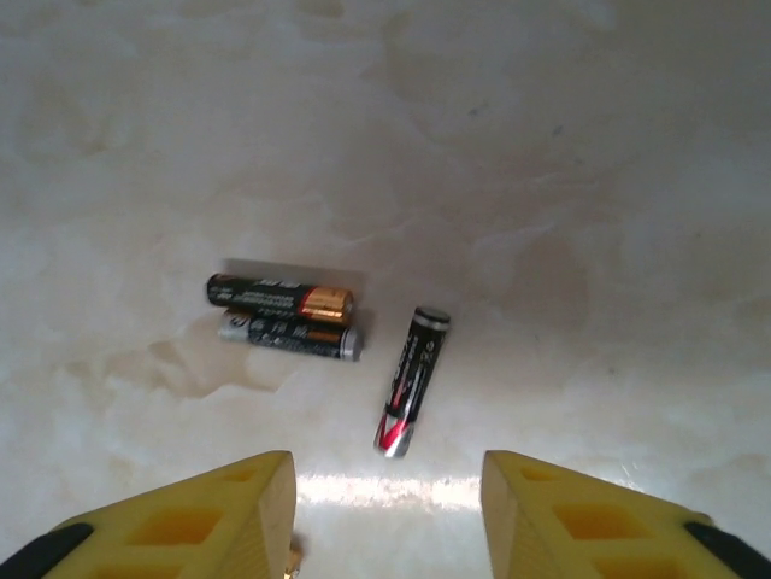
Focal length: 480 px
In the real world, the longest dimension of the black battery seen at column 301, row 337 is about forty-two millimetres.
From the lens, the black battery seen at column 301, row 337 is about one hundred thirty-four millimetres away.
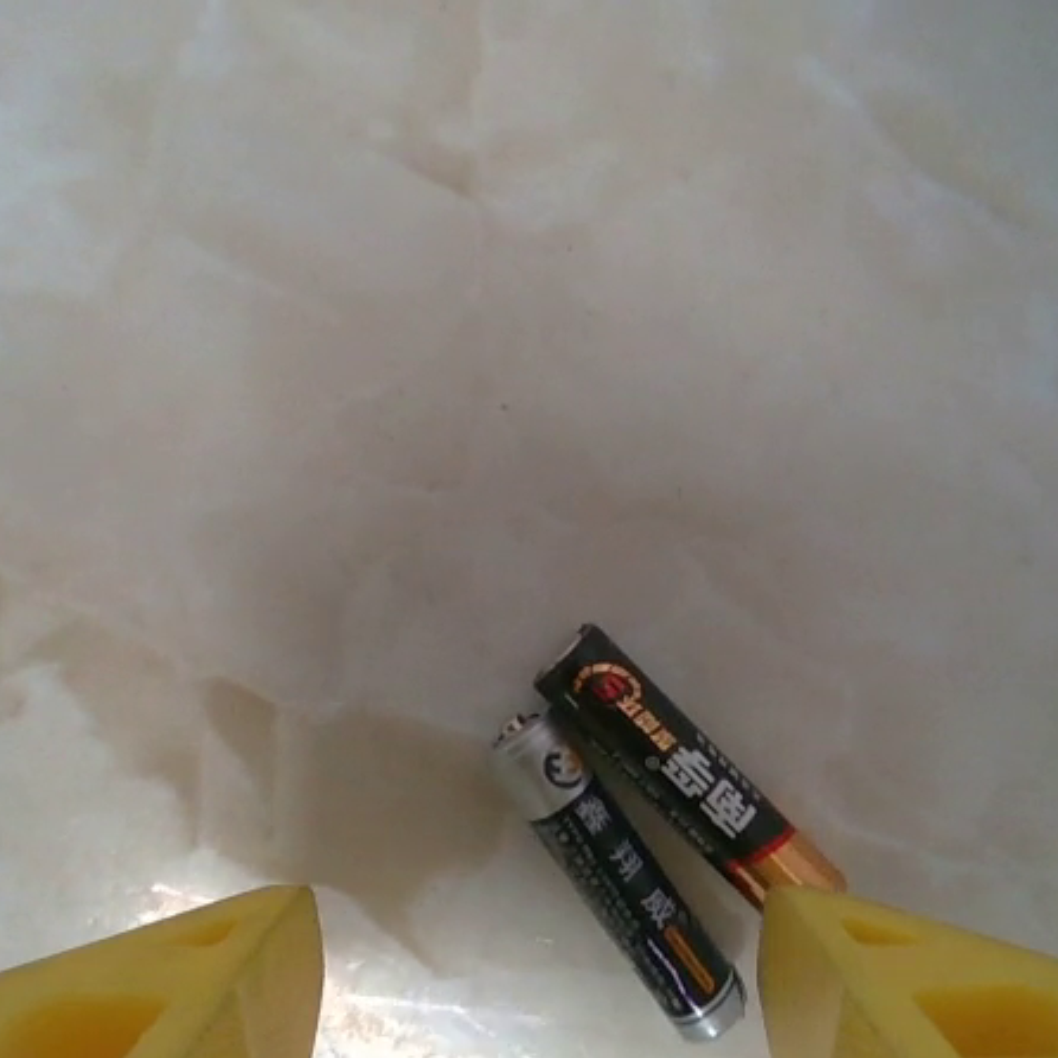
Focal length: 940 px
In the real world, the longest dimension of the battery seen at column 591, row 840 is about forty-four millimetres.
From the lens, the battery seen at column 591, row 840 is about one hundred five millimetres away.
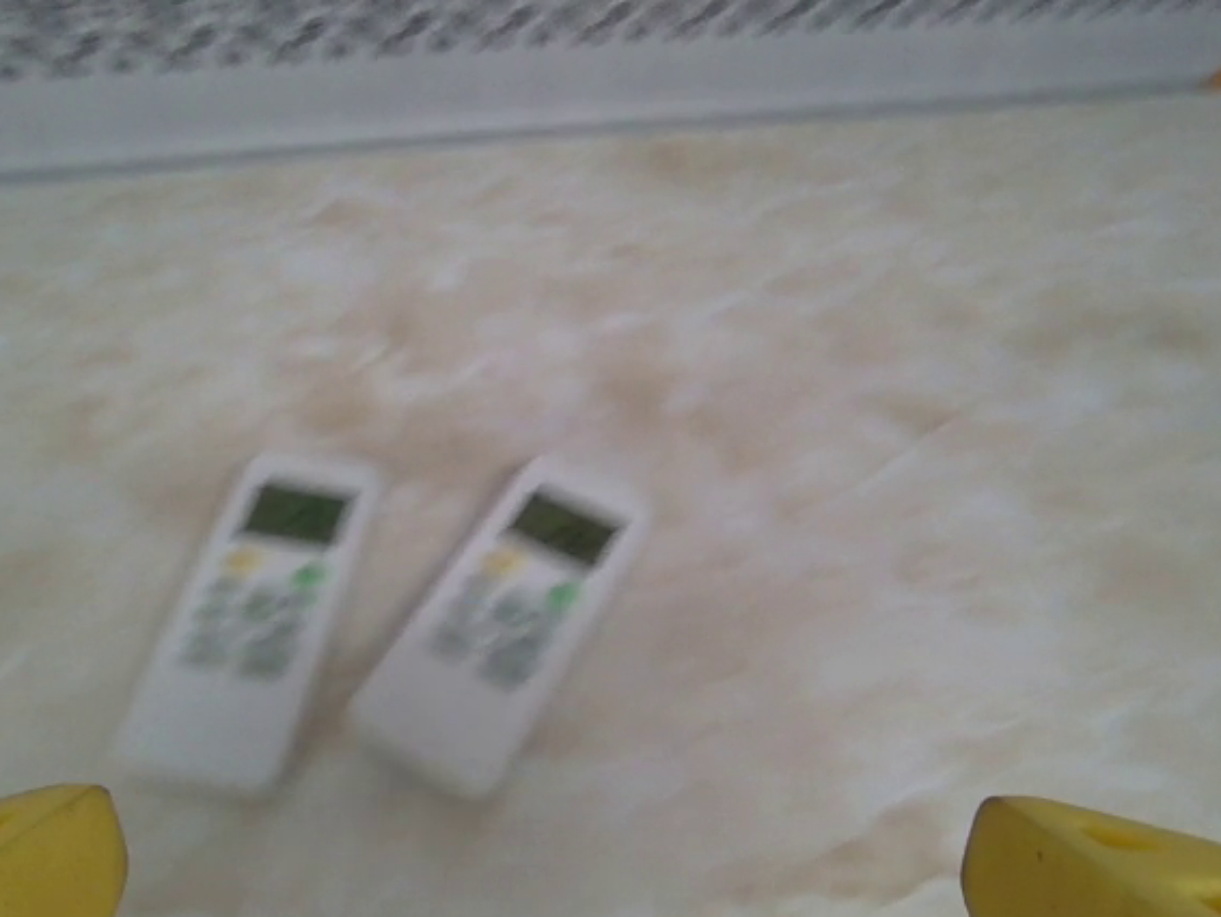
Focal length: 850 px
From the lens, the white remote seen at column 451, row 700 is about two hundred ninety-two millimetres away.
